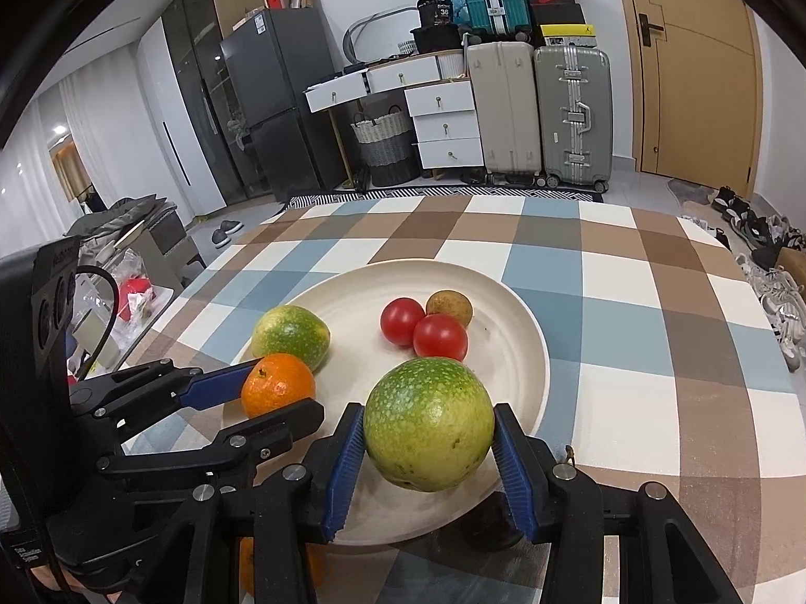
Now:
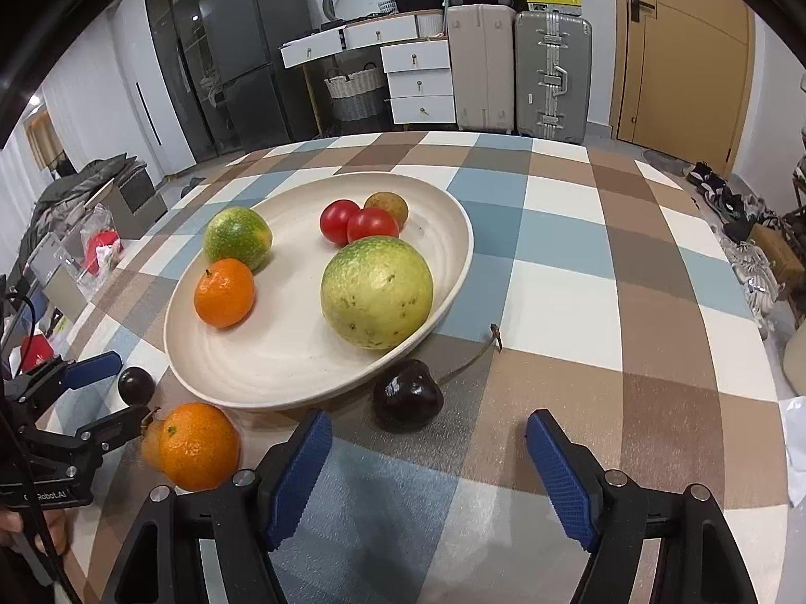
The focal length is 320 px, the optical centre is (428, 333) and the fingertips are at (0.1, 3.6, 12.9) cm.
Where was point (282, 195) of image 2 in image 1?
[333, 281]
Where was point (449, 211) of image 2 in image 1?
[515, 313]
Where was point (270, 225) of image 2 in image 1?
[327, 322]
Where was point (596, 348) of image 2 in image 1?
[657, 454]
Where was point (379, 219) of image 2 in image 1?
[447, 330]
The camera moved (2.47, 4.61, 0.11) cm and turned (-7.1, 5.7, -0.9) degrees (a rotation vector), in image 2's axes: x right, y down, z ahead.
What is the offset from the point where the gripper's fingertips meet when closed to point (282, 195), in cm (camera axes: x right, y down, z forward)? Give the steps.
Same point in image 1: (333, 281)
Lens distortion: too large to triangulate
Estimated depth ≈ 24.8 cm
Right of the camera ≈ -13.2 cm
Down from the camera ≈ -12.5 cm
Offset = (right, down, depth) - fingertips = (-13.2, -12.5, 24.8) - (0.1, 3.6, 12.9) = (-13.3, -16.1, 11.9) cm
Is that point where the fingertips would close? no
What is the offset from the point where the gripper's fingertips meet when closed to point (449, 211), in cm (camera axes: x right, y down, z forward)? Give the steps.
Same point in image 1: (515, 313)
Lens distortion: too large to triangulate
Estimated depth ≈ 20.9 cm
Right of the camera ≈ 1.5 cm
Down from the camera ≈ -8.4 cm
Offset = (right, down, depth) - fingertips = (1.5, -8.4, 20.9) - (0.1, 3.6, 12.9) = (1.4, -12.0, 8.0) cm
Is that point where the fingertips would close? no
